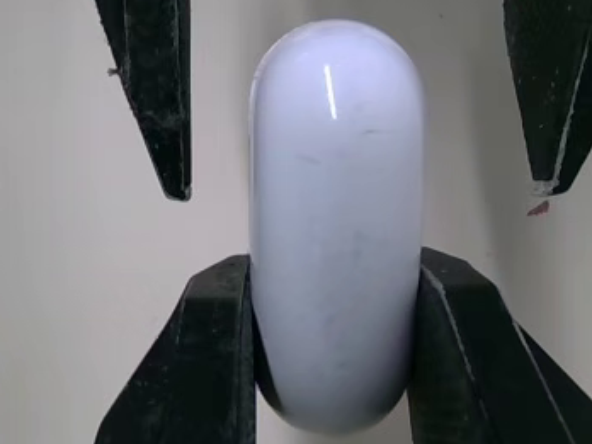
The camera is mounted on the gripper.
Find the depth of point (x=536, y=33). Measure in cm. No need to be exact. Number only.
10
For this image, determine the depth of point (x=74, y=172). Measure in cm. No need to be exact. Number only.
19
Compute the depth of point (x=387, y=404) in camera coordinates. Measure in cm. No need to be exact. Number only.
8
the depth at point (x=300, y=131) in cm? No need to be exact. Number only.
7
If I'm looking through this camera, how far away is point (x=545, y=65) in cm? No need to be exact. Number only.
10
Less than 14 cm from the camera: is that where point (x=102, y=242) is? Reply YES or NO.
NO
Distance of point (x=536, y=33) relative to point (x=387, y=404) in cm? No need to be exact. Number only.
6
